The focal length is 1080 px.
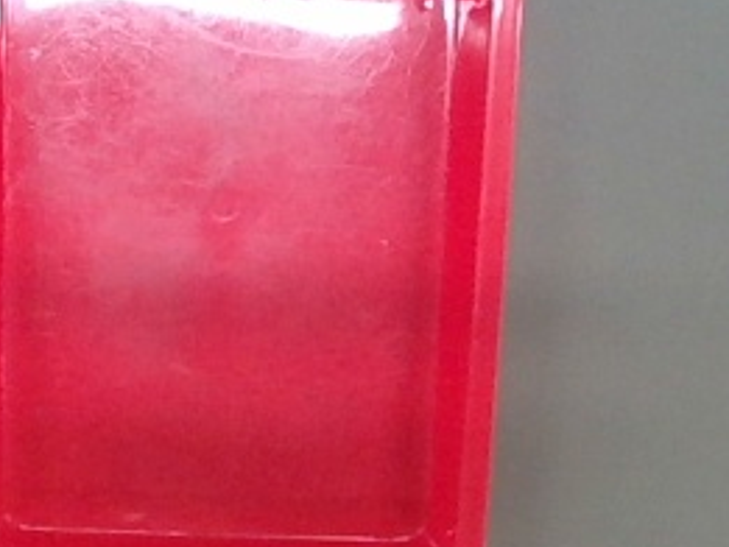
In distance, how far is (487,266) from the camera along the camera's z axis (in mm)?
522

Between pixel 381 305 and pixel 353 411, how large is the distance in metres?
0.056

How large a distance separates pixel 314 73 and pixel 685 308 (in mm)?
220

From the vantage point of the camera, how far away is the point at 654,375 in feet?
1.887

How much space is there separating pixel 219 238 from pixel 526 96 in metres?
0.164

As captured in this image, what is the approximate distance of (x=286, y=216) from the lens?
1.752 ft

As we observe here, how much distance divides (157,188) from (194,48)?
0.229ft

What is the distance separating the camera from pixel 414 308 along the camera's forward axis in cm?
55.0

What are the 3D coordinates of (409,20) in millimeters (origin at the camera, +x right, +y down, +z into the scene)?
(20, -121, 526)

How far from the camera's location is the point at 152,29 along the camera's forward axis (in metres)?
0.509

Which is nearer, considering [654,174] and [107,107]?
[107,107]

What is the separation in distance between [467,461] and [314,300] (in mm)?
108

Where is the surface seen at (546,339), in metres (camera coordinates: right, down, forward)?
(0.089, 0.033, 0.564)

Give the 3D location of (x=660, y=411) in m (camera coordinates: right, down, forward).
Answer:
(0.147, 0.070, 0.579)

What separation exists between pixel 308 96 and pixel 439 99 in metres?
0.063

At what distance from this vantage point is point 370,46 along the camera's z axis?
1.724 feet

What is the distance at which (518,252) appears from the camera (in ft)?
1.820

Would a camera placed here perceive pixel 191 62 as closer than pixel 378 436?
Yes

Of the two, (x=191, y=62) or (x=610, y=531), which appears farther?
(x=610, y=531)

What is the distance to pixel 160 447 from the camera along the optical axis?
54.4cm

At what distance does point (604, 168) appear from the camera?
0.554 m
